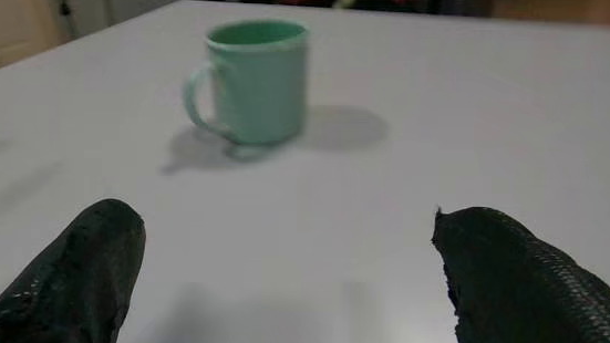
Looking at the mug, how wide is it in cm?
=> Just about 8.9 cm.
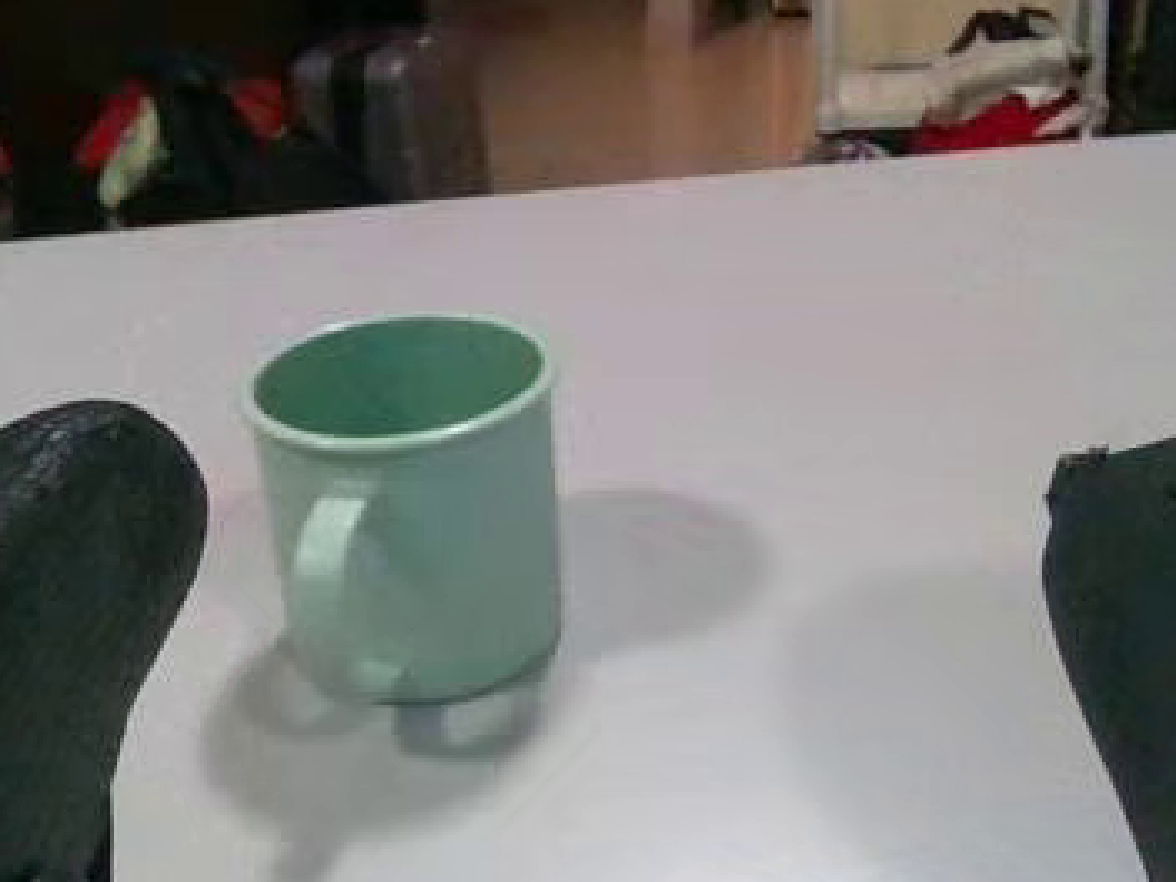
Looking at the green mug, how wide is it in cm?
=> Just about 6.9 cm.
